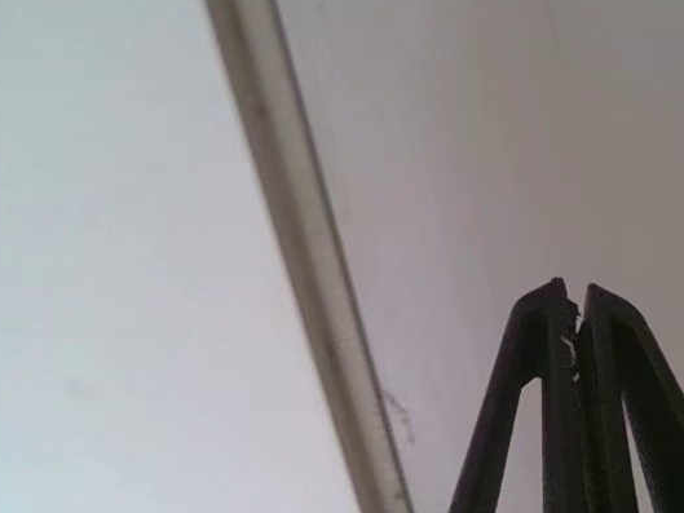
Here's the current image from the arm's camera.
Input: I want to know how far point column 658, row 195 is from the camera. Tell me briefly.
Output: About 58.8 cm from the camera.
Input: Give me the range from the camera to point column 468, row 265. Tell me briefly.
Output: Close to 64.1 cm.
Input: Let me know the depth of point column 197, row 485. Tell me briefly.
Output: Maybe 72.2 cm.
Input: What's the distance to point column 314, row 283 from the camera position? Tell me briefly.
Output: Looks like 66.7 cm.
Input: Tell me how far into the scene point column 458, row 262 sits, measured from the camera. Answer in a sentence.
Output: It's roughly 64.2 cm from the lens.
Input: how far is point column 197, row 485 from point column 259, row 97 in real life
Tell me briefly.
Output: Just about 32.3 cm.
